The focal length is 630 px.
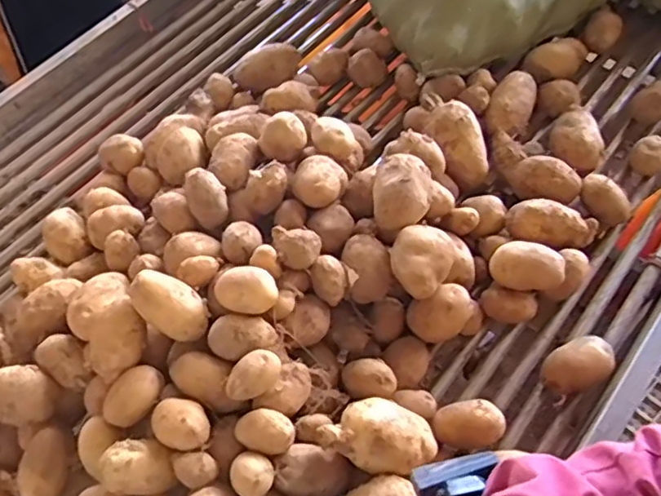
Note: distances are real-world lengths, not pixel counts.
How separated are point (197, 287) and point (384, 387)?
23.4 cm

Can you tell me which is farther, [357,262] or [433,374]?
[433,374]

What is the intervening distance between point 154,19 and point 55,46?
21.79 inches

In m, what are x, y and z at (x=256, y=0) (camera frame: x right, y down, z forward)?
(-0.155, -0.519, 1.313)

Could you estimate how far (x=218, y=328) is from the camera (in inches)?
25.69

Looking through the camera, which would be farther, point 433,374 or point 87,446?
point 433,374

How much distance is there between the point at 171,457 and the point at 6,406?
0.199 m

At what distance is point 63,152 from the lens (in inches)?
43.25

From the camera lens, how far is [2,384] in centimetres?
66.9

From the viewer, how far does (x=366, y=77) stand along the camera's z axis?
41.02 inches

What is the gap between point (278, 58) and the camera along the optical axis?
3.381 ft

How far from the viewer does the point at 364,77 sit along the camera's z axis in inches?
41.01

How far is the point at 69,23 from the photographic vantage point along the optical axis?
154.2 cm

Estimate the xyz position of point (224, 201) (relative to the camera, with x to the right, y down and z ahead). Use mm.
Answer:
(-131, -57, 773)

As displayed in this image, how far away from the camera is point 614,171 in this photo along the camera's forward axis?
2.888 feet

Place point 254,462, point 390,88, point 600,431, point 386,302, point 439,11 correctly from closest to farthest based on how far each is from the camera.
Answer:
point 254,462 → point 600,431 → point 386,302 → point 439,11 → point 390,88

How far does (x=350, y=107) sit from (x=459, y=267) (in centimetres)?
41.1

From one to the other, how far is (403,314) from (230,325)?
224mm

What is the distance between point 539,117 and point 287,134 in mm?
437

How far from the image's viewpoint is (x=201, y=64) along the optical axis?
117.9cm

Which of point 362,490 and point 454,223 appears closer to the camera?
point 362,490

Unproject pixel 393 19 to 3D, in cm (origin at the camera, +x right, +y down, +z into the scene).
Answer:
(10.4, -37.6, 103.2)

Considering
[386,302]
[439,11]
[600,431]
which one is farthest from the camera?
[439,11]
